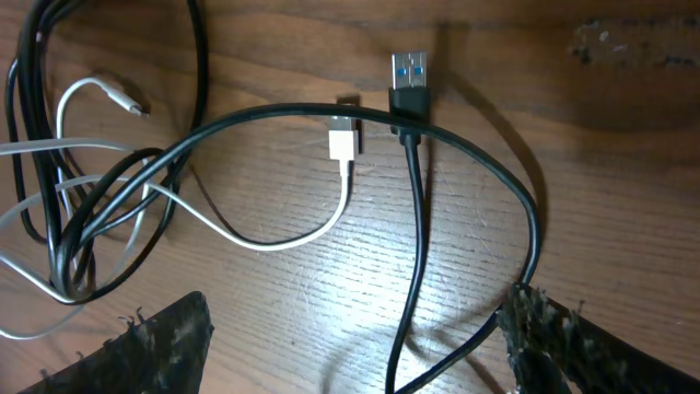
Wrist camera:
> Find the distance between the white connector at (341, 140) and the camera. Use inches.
6.6 in.
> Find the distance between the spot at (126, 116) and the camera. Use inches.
8.8 in.
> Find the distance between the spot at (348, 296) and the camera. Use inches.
7.5 in.
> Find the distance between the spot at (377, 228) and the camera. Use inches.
6.9 in.
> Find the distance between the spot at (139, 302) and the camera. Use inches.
10.2 in.
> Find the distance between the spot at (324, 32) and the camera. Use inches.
6.5 in.
